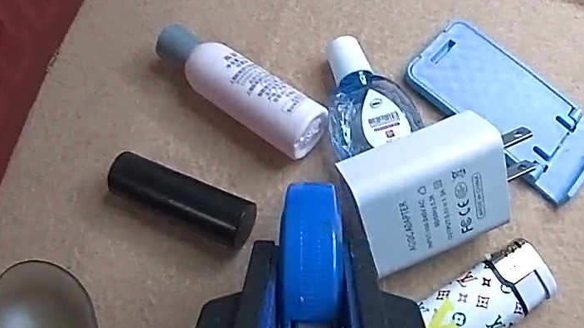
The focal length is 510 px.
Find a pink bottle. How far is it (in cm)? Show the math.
Pixel: (241, 101)
Edge pixels: (223, 113), (255, 63)
Span in the image = √((255 − 223)² + (113 − 63)²) = 59 px
Real span ≈ 2.1 cm
Distance from the camera = focal length × real span / span in the image = 510 × 2.1 / 59 = 18.2 cm
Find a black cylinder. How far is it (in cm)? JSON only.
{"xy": [179, 200], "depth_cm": 16.3}
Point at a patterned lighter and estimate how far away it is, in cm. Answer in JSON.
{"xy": [482, 300], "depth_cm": 14.5}
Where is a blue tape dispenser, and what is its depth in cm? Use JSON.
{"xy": [309, 262], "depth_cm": 10.9}
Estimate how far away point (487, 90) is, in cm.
18.3
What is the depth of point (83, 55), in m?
0.209
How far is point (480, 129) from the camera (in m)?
0.143
